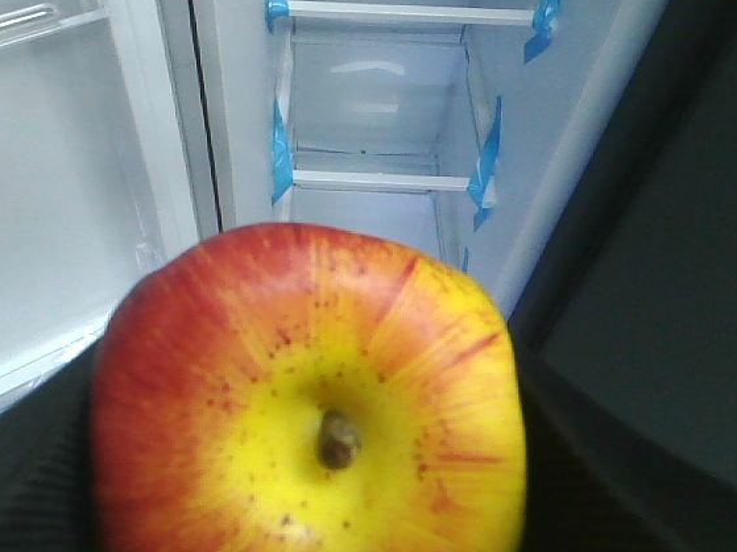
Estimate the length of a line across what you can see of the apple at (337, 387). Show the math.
Actual size ≈ 5.7 cm
Endpoints: (92, 387), (516, 387)
Size in the image = 516 - 92 = 424 px
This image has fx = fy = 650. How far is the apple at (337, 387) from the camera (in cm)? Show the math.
Distance from the camera = focal length · actual size / size in the image = 650 · 5.7 / 424 = 8.7 cm
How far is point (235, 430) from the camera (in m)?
0.08
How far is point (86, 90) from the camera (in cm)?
45.8
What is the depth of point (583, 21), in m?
0.60
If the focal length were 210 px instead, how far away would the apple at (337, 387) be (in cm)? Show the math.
Distance from the camera = focal length · actual size / size in the image = 210 · 5.7 / 424 = 2.8 cm
